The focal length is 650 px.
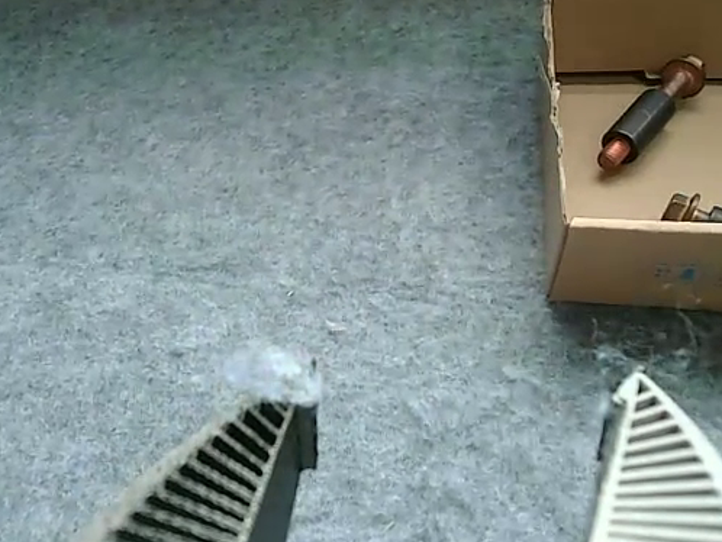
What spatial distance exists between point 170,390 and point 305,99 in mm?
172

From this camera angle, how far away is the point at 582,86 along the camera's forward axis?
329mm

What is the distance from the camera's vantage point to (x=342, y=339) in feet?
0.87

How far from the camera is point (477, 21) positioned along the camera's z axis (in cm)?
37.1

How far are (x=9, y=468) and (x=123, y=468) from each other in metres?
0.05

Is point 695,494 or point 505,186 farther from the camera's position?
point 505,186

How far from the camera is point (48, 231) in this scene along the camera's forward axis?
1.037ft

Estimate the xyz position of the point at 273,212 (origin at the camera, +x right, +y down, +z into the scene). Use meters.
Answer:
(-0.041, -0.028, 0.308)

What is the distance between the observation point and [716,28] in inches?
12.02

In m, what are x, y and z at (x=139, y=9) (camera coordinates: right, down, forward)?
(-0.139, -0.164, 0.414)

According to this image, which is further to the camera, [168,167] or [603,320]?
[168,167]

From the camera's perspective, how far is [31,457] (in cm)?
25.1

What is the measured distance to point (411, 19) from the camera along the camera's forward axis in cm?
37.8

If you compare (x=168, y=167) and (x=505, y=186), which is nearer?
(x=505, y=186)

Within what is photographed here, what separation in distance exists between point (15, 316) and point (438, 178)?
7.92 inches

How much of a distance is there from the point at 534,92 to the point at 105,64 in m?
0.24

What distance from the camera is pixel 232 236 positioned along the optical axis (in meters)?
0.30

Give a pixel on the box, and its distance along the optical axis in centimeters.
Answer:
(679,267), 23.3 centimeters
